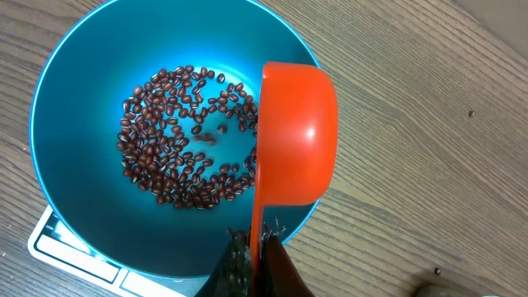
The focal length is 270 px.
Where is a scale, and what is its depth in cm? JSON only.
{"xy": [55, 247], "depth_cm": 21.0}
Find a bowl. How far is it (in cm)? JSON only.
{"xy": [138, 36], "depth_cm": 17.0}
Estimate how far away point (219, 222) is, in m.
0.197
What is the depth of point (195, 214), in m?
0.202
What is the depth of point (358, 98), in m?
0.281
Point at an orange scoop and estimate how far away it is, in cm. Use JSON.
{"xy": [298, 108], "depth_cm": 8.8}
